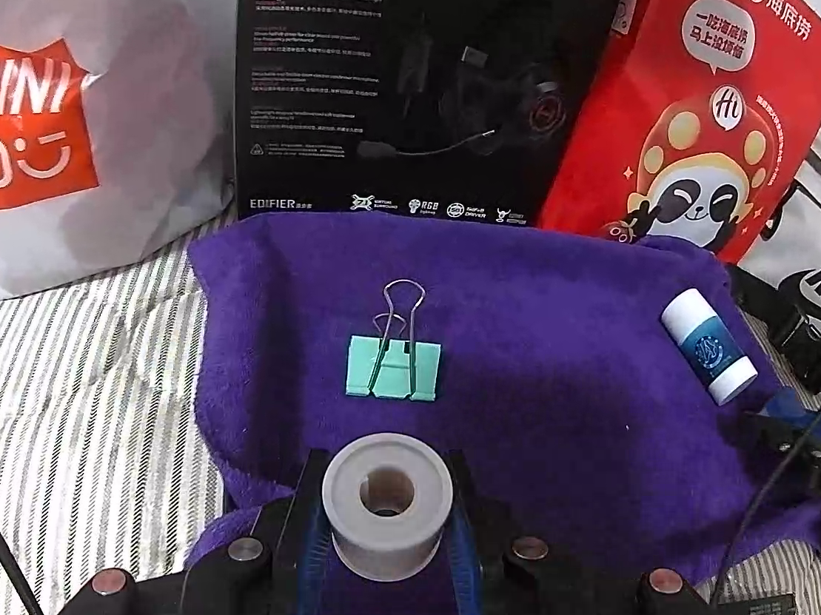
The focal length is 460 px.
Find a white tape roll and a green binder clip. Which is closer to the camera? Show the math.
White tape roll: pixel (386, 488), depth ≈ 10.2 cm
Green binder clip: pixel (386, 365), depth ≈ 20.4 cm
Compare the depths: 10.2 < 20.4
Answer: white tape roll
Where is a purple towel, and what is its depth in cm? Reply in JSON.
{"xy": [575, 408], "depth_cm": 22.2}
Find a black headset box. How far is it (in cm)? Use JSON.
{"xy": [423, 18], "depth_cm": 19.1}
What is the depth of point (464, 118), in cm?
24.1
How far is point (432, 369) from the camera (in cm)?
20.7
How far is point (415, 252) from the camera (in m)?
0.249
